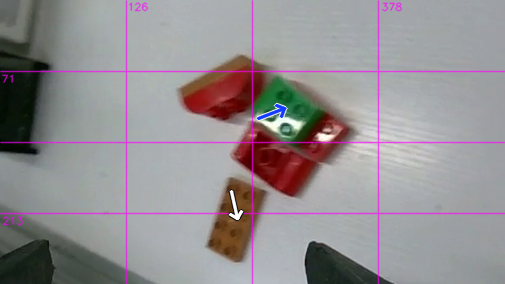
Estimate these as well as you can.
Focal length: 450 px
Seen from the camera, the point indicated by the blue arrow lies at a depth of 30.3cm.
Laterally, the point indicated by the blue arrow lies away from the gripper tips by 6.6cm right.
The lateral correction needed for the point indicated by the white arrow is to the right.
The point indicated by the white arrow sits 36.1cm from the camera.
